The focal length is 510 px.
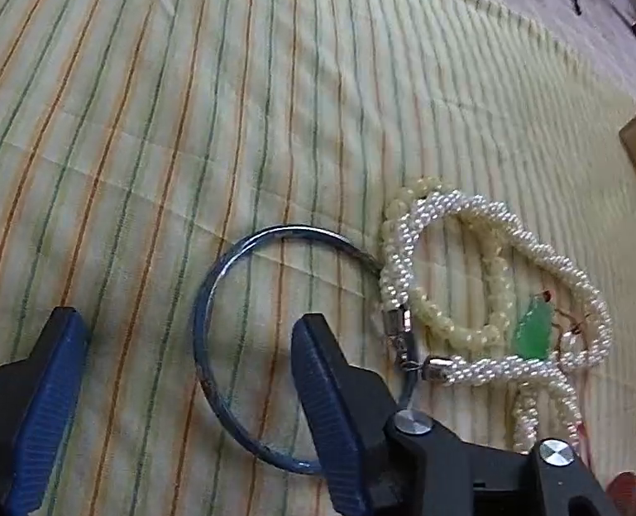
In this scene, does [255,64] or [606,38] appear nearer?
[255,64]

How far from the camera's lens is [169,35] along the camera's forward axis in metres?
0.149

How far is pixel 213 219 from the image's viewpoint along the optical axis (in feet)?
0.439

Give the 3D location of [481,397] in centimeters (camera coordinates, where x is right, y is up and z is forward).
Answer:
(5.7, -4.7, 16.1)

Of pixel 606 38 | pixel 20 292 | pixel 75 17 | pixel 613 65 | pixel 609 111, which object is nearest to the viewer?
pixel 20 292

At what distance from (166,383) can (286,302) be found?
0.039 m

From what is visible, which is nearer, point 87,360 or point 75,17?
point 87,360

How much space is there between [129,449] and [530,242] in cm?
16.5

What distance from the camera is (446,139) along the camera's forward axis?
199 millimetres

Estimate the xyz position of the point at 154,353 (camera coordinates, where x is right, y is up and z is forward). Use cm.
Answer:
(-3.7, -2.3, 11.4)

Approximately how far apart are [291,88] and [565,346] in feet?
0.488

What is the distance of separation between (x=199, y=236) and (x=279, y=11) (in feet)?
0.338

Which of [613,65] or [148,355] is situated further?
[613,65]

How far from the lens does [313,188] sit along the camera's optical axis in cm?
15.5

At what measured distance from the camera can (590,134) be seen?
0.283 metres

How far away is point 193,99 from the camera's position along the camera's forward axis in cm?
14.4

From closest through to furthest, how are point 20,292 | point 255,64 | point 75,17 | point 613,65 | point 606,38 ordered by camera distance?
point 20,292 < point 75,17 < point 255,64 < point 613,65 < point 606,38

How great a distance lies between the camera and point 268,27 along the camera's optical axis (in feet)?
0.569

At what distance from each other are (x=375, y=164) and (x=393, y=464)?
115mm

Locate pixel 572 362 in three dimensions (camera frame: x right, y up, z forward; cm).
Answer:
(10.7, -4.4, 18.9)

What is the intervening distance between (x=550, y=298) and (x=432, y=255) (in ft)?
0.212

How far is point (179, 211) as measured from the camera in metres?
0.129

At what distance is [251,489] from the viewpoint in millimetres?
115
